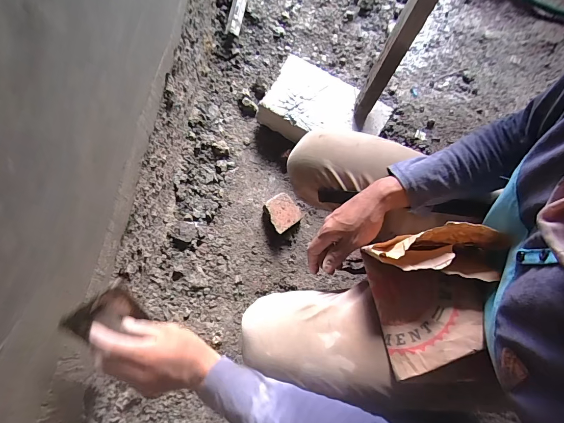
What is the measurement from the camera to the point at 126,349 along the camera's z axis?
0.378 meters

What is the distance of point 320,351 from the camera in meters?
0.423

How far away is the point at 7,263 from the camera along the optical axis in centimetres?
32.0

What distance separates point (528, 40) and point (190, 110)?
105.4cm

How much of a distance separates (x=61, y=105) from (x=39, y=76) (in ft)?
0.137

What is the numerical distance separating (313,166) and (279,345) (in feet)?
0.931

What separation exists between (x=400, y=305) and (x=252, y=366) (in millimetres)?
222

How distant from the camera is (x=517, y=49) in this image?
0.971 m

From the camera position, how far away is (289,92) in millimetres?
858

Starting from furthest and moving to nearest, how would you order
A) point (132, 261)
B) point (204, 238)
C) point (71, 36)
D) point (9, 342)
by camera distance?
point (204, 238)
point (132, 261)
point (71, 36)
point (9, 342)

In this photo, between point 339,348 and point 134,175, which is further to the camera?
point 134,175

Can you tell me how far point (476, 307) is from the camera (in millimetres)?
419

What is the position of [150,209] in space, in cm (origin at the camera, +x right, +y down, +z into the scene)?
(-29.0, -0.5, 69.2)

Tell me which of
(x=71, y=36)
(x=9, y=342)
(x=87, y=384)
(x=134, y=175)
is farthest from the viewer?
(x=134, y=175)

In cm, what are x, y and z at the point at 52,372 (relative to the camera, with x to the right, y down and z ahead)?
(-29.4, 20.7, 40.3)

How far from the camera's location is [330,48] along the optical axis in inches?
39.38

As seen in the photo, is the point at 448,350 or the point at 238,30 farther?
the point at 238,30

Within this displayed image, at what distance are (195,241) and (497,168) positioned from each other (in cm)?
64.8

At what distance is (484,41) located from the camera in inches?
38.89

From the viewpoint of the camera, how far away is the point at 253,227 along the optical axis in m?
0.840

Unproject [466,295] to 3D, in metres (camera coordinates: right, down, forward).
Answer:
(0.251, 0.114, 0.427)

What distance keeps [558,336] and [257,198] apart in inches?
27.51

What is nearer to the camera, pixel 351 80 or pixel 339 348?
pixel 339 348
